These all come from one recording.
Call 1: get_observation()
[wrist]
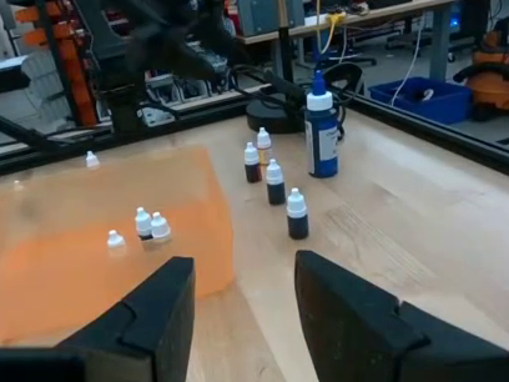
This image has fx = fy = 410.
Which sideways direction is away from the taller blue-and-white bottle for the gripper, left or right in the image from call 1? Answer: Left.
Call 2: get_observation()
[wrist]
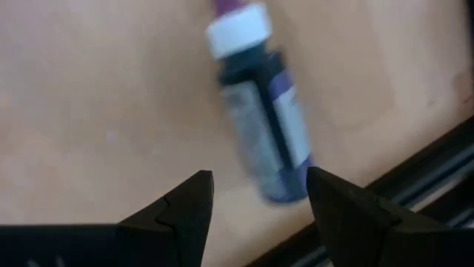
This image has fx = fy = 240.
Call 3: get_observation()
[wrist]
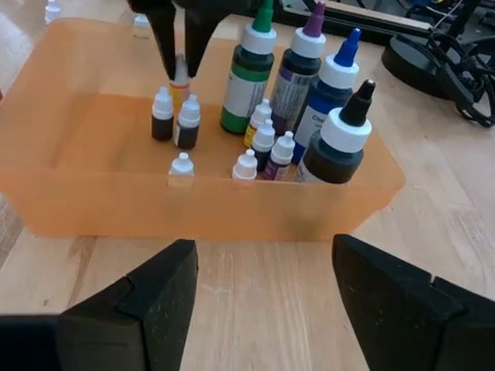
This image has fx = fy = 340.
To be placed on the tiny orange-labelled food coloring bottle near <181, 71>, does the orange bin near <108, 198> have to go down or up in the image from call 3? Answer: Up.
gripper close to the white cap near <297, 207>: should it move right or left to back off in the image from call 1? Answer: Left.
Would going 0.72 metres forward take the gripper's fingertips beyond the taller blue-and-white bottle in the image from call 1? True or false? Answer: True.
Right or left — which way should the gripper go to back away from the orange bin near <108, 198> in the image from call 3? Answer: Right.
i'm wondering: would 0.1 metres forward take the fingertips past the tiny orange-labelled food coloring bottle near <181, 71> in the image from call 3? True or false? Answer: False.
